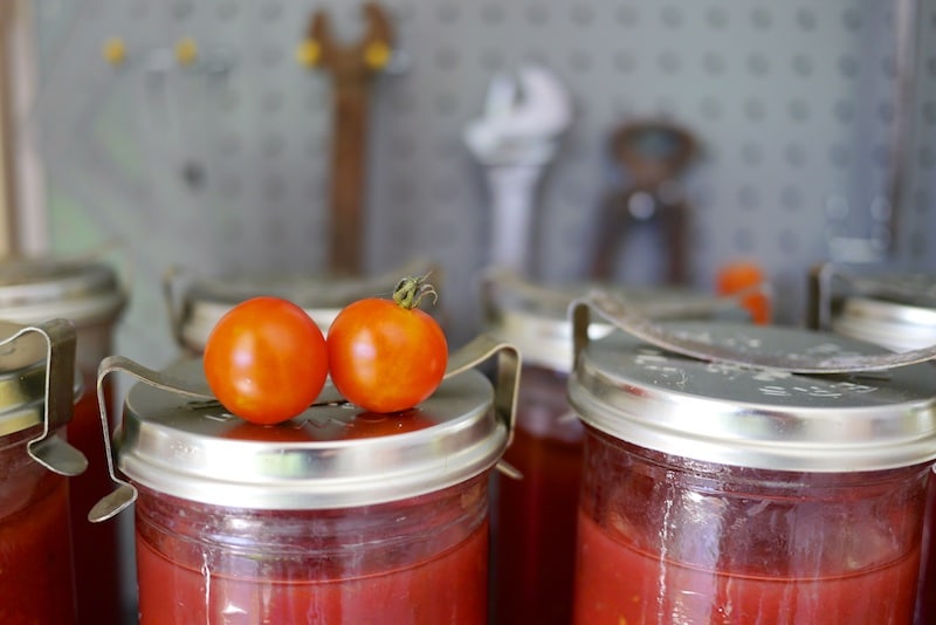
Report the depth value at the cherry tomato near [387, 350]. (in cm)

30.8

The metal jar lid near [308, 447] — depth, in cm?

29.6

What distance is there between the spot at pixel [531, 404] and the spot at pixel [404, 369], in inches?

5.2

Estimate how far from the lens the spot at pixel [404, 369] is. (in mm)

310

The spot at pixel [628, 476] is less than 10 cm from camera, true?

No

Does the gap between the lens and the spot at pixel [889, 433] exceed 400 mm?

No

